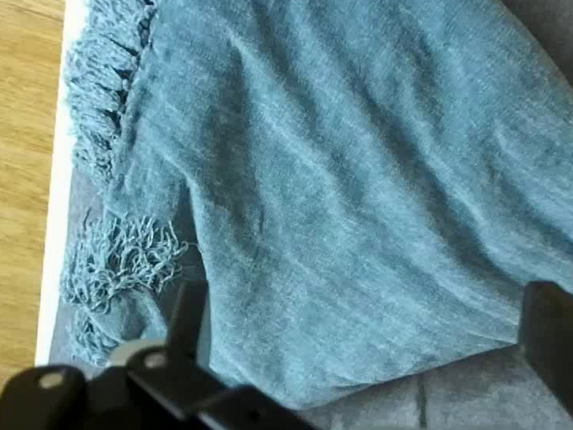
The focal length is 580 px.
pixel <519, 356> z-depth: 86.5cm
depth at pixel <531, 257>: 72.7cm
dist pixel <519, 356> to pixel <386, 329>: 21.2cm
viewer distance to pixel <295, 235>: 77.4cm
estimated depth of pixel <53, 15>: 110.3cm
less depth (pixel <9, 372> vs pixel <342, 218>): Pixel <342, 218>
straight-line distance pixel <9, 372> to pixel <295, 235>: 119.6cm
